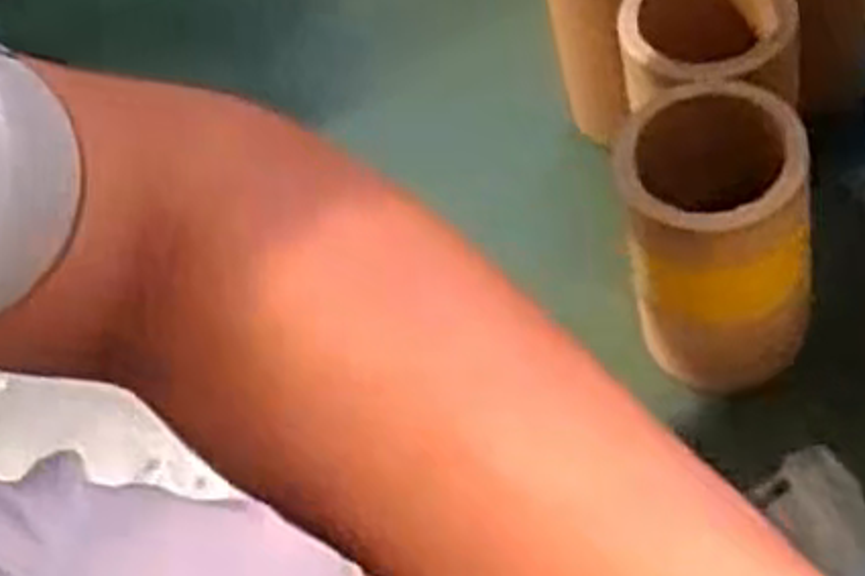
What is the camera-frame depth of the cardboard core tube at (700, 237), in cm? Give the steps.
Opposite edges: (710, 81), (718, 393)
True span across the line of sight ~ 16.7 cm
Span in pixels = sqrt((718 - 710)**2 + (393 - 81)**2) = 312 px
Focal length ~ 1360 px
Distance from the camera = focal length * true span / span in pixels = 1360 * 16.7 / 312 = 72.8 cm
